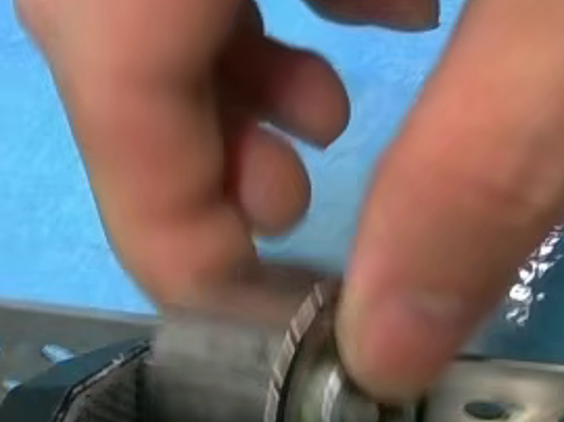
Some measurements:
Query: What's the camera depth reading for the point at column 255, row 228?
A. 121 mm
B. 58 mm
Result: A
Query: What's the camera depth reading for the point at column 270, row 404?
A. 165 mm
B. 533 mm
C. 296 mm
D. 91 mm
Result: D
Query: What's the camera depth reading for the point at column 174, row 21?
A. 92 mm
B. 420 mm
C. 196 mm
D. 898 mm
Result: A
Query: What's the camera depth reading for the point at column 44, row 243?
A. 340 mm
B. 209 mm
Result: B
